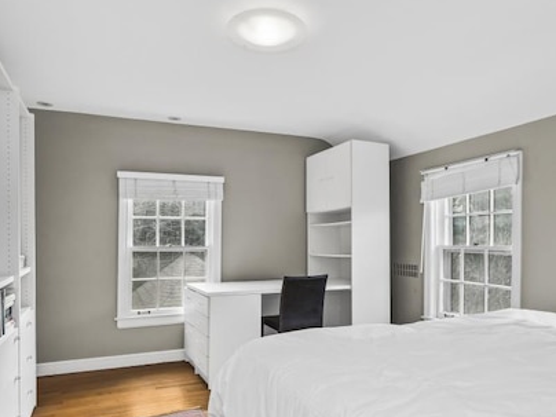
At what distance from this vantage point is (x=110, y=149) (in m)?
4.34

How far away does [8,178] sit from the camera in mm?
2452

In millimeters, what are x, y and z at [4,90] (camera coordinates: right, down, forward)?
(-1459, -625, 2481)

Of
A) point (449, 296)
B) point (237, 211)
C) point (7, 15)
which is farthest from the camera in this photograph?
point (237, 211)

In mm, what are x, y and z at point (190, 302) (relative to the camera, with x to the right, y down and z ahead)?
(-831, 905, 4191)

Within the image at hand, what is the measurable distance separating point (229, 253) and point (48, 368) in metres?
1.96

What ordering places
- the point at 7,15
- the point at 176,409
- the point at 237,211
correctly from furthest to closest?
1. the point at 237,211
2. the point at 176,409
3. the point at 7,15

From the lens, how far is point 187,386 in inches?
145

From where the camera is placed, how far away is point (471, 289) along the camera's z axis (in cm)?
376

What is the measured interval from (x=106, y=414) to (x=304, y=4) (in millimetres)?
2963

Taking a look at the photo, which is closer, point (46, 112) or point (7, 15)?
point (7, 15)

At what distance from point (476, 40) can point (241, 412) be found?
2.36 meters

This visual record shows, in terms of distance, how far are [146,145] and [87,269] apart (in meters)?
1.32

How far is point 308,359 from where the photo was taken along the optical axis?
5.32 feet

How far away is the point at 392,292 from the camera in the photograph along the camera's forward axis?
4611 mm

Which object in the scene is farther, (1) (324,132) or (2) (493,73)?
(1) (324,132)

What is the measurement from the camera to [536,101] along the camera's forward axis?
3006 millimetres

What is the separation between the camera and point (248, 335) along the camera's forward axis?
12.1 feet

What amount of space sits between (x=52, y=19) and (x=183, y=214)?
229 centimetres

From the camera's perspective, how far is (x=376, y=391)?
1246 mm

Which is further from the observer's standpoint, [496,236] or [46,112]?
[46,112]

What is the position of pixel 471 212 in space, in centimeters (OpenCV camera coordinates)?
(170, 4, 377)

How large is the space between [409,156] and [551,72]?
1836 millimetres
